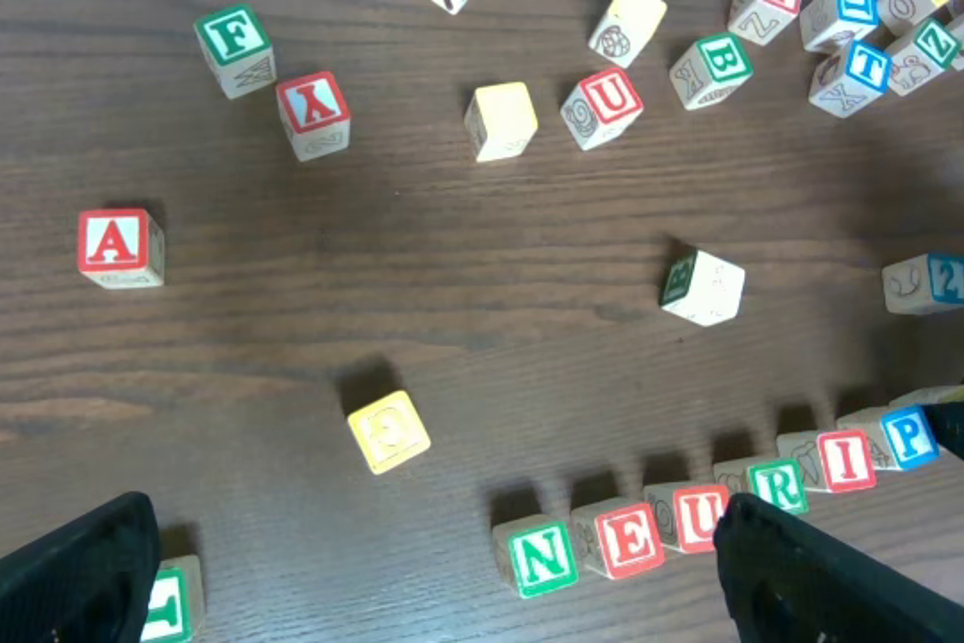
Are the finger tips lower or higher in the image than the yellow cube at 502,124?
Lower
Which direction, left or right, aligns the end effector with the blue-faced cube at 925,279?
Right
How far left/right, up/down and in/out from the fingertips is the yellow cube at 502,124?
Right by 0.038m, up by 0.030m, forward by 0.257m
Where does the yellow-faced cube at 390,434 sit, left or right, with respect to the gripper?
Left
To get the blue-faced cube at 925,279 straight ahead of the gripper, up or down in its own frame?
Down
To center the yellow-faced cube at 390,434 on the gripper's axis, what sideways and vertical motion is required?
Left by 0.019m, down by 0.094m
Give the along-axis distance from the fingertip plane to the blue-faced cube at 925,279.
0.249m
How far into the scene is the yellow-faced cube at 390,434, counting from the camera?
0.271m
